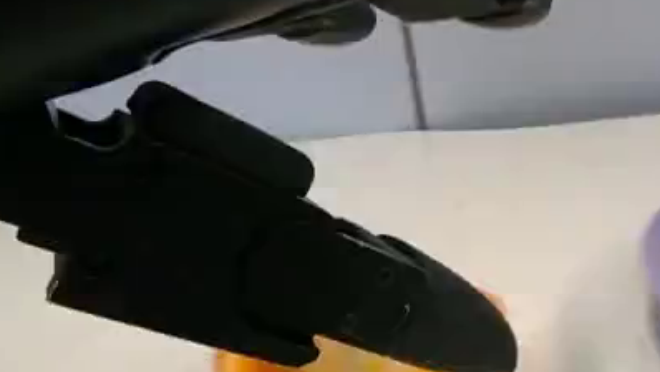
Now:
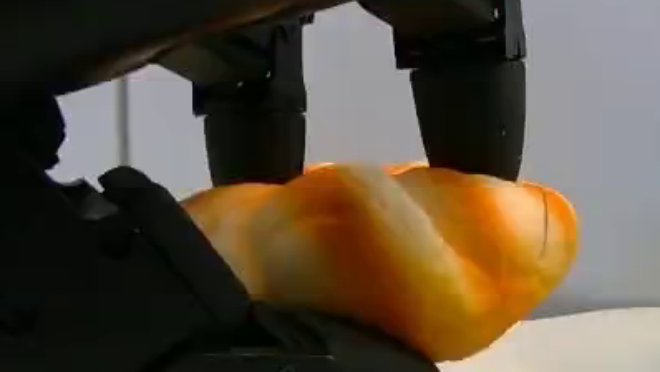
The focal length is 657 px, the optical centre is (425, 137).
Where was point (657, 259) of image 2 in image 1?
out of view
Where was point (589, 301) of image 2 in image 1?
out of view
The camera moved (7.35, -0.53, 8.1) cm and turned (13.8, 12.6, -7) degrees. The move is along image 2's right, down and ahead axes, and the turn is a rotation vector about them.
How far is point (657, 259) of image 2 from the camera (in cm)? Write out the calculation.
In image 1: out of view, so can't triangulate
Depth by eye ≈ 45.4 cm
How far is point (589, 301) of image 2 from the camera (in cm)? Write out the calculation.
In image 1: out of view, so can't triangulate
Depth by eye ≈ 45.8 cm
